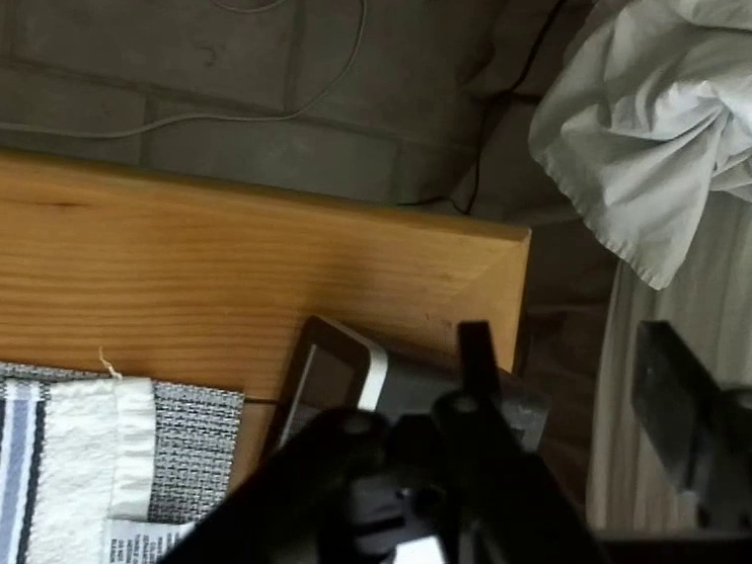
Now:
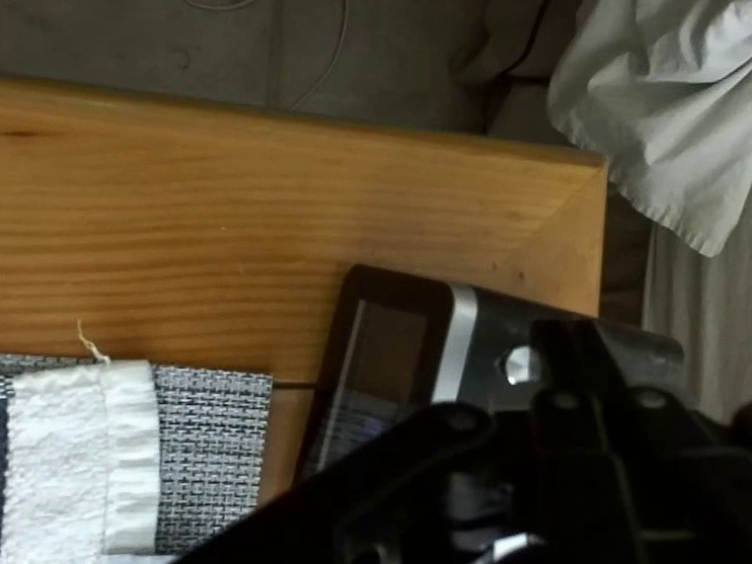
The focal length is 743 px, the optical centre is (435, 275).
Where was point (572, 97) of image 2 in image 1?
[548, 135]
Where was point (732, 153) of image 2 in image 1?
[679, 202]
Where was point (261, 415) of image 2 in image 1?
[234, 423]
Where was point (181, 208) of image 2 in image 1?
[182, 263]
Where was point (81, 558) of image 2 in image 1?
[92, 520]
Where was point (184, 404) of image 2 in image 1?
[176, 411]
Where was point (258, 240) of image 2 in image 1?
[240, 289]
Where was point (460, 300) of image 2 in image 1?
[375, 360]
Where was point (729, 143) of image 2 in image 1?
[677, 193]
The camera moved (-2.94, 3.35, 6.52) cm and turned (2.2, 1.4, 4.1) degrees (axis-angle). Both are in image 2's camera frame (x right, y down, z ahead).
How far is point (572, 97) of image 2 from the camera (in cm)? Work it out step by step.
In image 1: (548, 135)
Lens distortion: small
Corrected for the turn = (548, 135) rotated by (-2.2, -1.4, -4.1) degrees = (520, 158)
Shift in y = 158 - 97 = 61 px
Pixels from centre = 158 - 275 = -117 px
Depth = (focal length · move down - pixels from centre · move ahead) / shift = (743 · 3.35 - (-117) · 6.52) / 61 = (2489.05 - (-762.84)) / 61 = 3251.89 / 61 = 53.3 cm
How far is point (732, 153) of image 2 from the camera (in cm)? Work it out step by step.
In image 1: (679, 202)
Lens distortion: small
Corrected for the turn = (679, 202) rotated by (-2.2, -1.4, -4.1) degrees = (654, 215)
Shift in x = 654 - 732 = -78 px
Pixels from centre = 654 - 435 = 219 px
Depth = (focal length · move right - pixels from centre · move ahead) / shift = (743 · (-2.94) - 219 · 6.52) / (-78) = (-2184.42 - 1427.88) / (-78) = -3612.3 / (-78) = 46.3 cm
